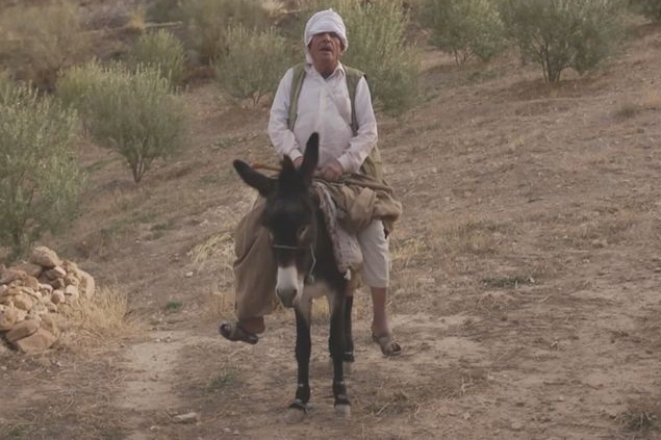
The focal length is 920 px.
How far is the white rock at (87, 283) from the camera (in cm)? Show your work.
Edges: (82, 269), (88, 297)
True size ≈ 25.0 cm
Apparent size = √((88 - 82)² + (297 - 269)²) = 29 px
Depth = focal length × true size / apparent size = 920 × 25.0 / 29 = 793.1 cm
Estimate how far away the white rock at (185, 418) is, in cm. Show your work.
Edges: (172, 419), (199, 416)
True size ≈ 15.7 cm
Apparent size = √((199 - 172)² + (419 - 416)²) = 27 px
Depth = focal length × true size / apparent size = 920 × 15.7 / 27 = 535.0 cm
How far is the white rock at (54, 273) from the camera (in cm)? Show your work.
Edges: (45, 274), (66, 271)
True size ≈ 19.0 cm
Apparent size = √((66 - 45)² + (274 - 271)²) = 21 px
Depth = focal length × true size / apparent size = 920 × 19.0 / 21 = 832.4 cm
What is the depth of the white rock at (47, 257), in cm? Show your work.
Edges: (31, 251), (60, 264)
True size ≈ 28.1 cm
Apparent size = √((60 - 31)² + (264 - 251)²) = 32 px
Depth = focal length × true size / apparent size = 920 × 28.1 / 32 = 807.9 cm
